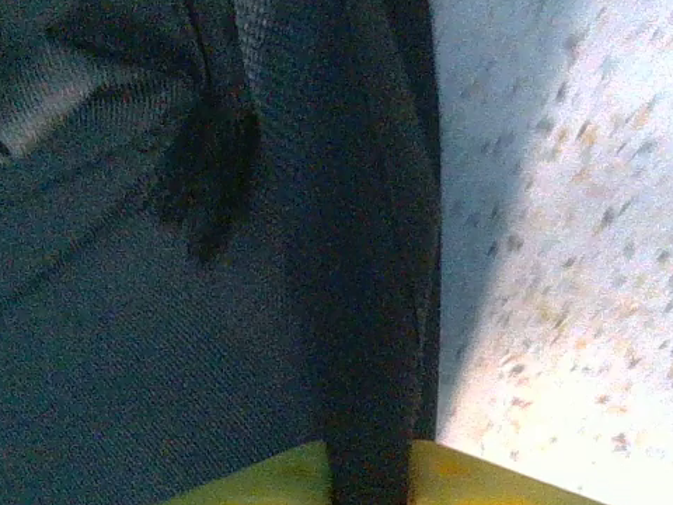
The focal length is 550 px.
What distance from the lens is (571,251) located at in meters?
0.11

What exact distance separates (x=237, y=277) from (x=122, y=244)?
0.04 metres

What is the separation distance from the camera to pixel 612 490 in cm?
11.0

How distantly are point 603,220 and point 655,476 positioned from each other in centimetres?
5.3

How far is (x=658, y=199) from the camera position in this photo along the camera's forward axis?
0.10 m

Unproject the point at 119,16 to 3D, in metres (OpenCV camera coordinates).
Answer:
(-0.054, -0.059, 0.140)

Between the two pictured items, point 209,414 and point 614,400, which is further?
point 209,414

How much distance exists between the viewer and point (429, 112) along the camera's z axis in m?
0.12

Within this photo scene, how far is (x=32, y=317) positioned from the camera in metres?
0.17

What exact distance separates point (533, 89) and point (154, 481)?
0.455 ft

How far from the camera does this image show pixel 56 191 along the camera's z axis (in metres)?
0.16

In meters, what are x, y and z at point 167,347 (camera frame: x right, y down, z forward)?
(-0.045, 0.025, 0.148)

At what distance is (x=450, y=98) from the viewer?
118mm

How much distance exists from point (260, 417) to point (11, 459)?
97mm

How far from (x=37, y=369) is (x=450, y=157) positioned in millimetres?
138

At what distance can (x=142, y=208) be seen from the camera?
0.15 meters

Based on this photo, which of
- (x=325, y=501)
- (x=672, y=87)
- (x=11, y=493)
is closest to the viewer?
(x=325, y=501)

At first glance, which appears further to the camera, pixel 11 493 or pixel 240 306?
pixel 11 493

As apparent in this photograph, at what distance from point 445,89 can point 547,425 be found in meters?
0.08

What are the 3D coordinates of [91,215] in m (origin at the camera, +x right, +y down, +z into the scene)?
(-0.067, -0.010, 0.153)

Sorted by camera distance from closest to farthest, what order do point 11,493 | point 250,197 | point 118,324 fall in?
point 250,197 < point 118,324 < point 11,493

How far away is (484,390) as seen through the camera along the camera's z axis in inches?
4.75
